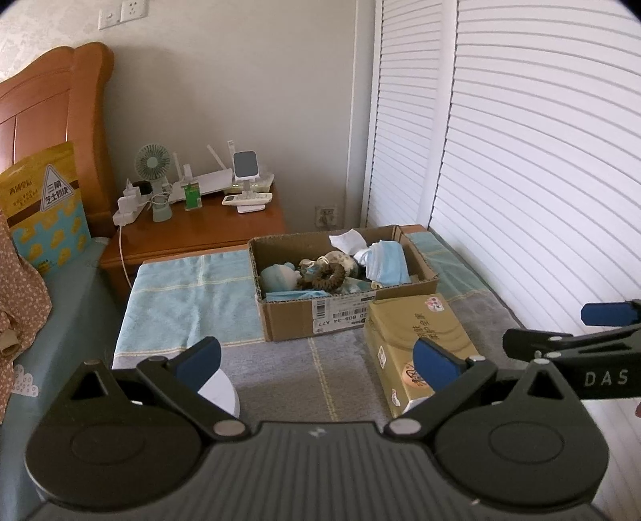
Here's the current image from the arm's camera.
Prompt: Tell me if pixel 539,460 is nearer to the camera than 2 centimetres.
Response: nope

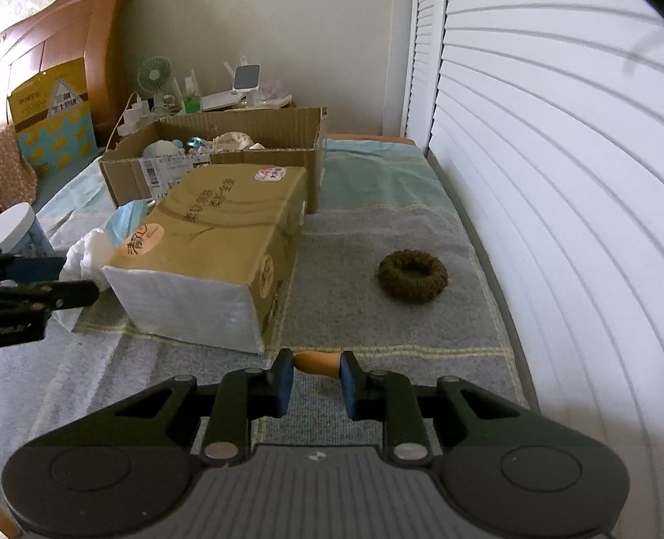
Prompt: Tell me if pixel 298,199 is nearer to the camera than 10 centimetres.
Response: nope

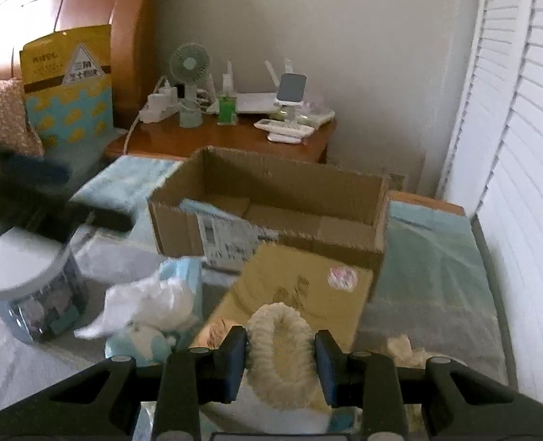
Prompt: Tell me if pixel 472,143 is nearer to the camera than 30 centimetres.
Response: nope

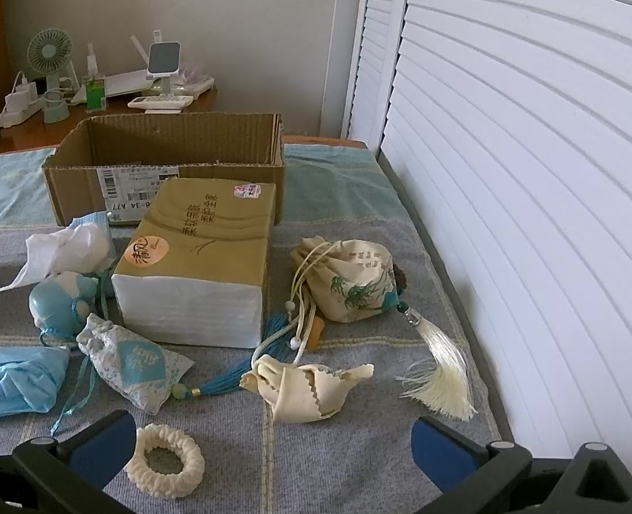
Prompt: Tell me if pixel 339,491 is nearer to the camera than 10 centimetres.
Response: nope

